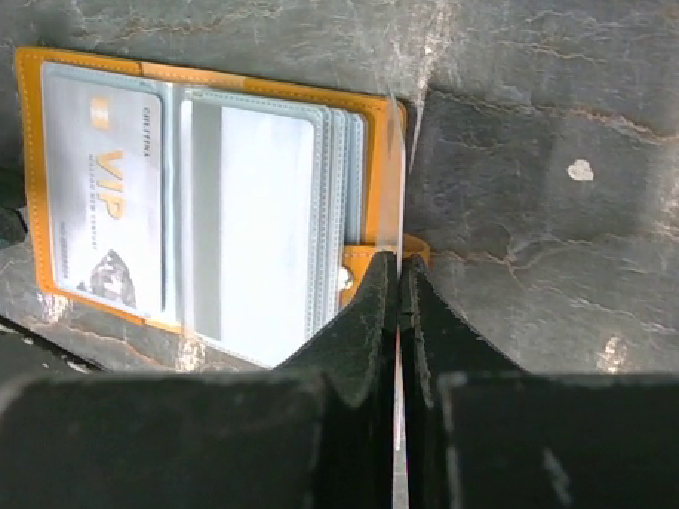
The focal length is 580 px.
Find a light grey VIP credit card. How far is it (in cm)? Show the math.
Pixel: (101, 129)
Edge pixels: (101, 84), (103, 301)
Size in pixels = sqrt((103 - 101)**2 + (301 - 84)**2) = 217 px
Real size ~ 8.7 cm
Distance from the camera = focal length * real size / size in pixels = 580 * 8.7 / 217 = 23.3 cm
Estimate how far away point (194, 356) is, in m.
0.236
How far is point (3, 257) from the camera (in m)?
0.264
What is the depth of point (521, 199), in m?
0.175
